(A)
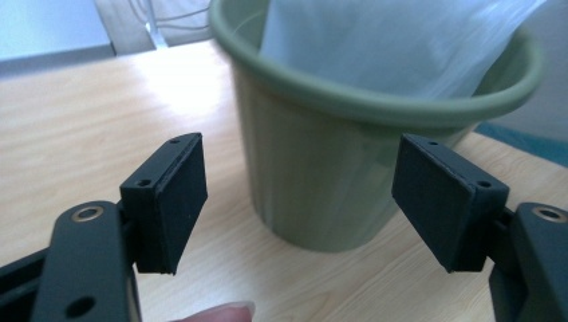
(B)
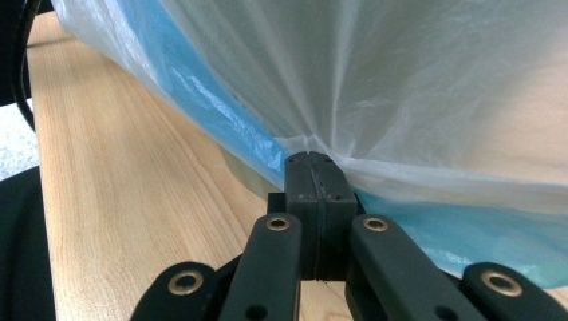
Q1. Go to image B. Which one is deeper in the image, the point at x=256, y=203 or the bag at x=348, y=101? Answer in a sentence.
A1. The point at x=256, y=203 is farther.

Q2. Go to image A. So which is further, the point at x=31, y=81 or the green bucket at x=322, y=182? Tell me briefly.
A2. The point at x=31, y=81, I'd say.

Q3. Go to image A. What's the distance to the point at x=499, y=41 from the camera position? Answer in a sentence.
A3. I'd estimate 7.6 in.

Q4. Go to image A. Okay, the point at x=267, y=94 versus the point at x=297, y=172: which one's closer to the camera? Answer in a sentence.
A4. It's the point at x=267, y=94.

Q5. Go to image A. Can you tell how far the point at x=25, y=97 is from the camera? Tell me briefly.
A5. Roughly 16.3 in from the viewpoint.

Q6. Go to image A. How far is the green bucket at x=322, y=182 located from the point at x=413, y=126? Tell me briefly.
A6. roughly 2.9 in

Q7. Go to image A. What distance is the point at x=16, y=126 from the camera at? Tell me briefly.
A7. Roughly 14.7 in.

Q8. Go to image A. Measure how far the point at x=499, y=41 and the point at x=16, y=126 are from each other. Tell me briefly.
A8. 20.6 in or so.

